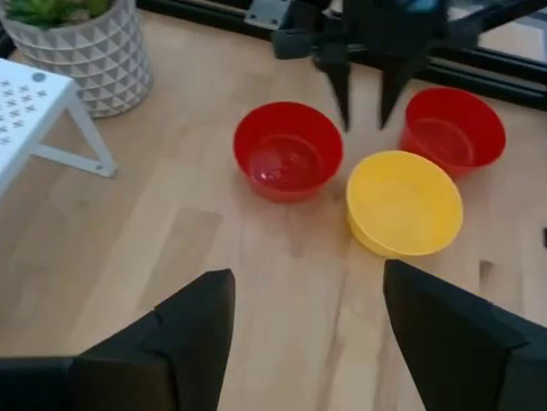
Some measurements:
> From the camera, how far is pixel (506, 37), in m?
Depth: 0.573 meters.
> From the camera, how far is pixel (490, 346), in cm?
It's about 6.1 centimeters away.
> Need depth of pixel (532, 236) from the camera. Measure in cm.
41.6 centimeters from the camera.
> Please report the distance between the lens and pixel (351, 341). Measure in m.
Depth: 0.349 meters.
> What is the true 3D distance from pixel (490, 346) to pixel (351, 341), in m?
Roughly 0.309 meters.
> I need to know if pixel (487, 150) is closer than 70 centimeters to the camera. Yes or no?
yes
